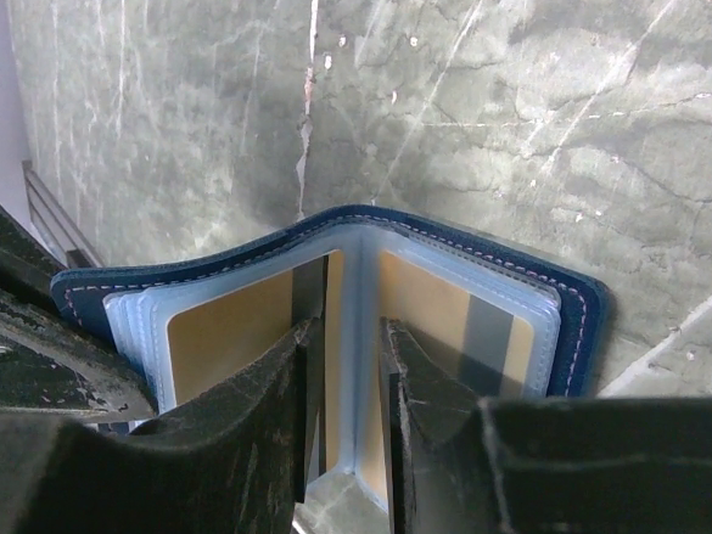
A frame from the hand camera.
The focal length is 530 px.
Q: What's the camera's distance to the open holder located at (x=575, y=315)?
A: 107 millimetres.
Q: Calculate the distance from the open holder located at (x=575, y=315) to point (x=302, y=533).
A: 191 millimetres.
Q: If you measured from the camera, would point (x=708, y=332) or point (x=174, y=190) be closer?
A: Point (x=708, y=332).
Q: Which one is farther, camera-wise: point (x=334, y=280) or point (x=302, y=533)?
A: Point (x=302, y=533).
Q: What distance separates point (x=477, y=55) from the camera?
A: 119 millimetres.
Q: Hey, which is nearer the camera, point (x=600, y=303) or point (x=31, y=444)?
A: Point (x=31, y=444).
